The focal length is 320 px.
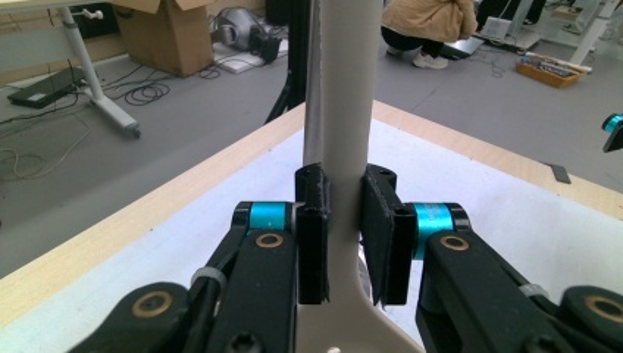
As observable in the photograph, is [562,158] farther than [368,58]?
Yes

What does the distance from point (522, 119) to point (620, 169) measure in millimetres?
532

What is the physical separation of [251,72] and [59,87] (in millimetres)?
1101

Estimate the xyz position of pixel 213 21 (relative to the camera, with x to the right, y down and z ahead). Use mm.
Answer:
(-715, -1131, 2316)

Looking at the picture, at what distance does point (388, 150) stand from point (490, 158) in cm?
18.0

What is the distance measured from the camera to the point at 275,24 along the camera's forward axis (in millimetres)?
2904

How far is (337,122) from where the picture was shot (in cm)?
9.0

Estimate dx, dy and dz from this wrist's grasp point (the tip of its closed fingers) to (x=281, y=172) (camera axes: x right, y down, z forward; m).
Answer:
(-0.053, -0.013, 0.341)

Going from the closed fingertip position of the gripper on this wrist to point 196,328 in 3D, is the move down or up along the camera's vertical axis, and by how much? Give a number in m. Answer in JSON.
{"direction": "down", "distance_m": 0.019}

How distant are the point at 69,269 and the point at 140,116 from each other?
5.128 feet

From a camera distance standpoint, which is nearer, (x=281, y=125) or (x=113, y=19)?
(x=281, y=125)

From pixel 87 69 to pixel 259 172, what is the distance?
159.8cm

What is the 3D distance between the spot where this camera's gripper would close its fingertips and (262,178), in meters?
0.337

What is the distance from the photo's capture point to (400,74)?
2.335 metres

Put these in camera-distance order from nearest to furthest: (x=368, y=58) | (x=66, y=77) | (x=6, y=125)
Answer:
(x=368, y=58)
(x=6, y=125)
(x=66, y=77)

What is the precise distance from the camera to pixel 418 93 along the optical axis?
2119mm

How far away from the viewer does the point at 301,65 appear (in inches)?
51.14

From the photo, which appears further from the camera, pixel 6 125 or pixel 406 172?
pixel 6 125

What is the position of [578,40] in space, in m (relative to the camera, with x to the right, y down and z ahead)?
(2.570, -1.311, 3.055)

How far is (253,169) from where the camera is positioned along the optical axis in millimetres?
454

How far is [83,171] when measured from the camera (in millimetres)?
1344

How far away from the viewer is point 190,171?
0.461 m

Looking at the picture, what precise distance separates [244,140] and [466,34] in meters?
2.340

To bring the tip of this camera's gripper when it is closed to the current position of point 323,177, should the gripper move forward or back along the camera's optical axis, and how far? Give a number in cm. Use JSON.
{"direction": "back", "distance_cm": 1.8}

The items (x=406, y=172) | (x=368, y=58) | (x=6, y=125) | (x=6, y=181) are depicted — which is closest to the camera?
(x=368, y=58)

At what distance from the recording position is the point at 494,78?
2387 mm

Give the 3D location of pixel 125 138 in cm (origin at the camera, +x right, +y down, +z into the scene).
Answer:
(-89.7, -18.0, 152.9)
